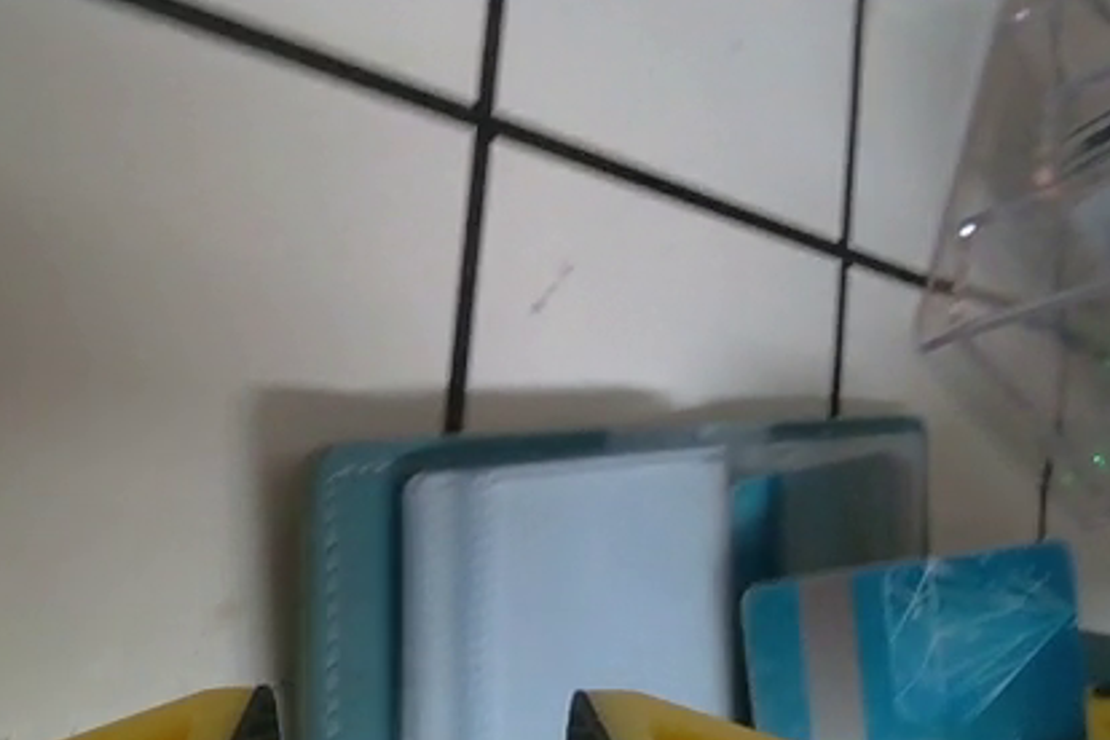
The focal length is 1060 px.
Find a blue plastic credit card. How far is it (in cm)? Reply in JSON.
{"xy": [910, 655], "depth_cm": 16.5}
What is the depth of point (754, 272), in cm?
20.0
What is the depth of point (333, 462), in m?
0.132
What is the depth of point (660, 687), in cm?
16.2
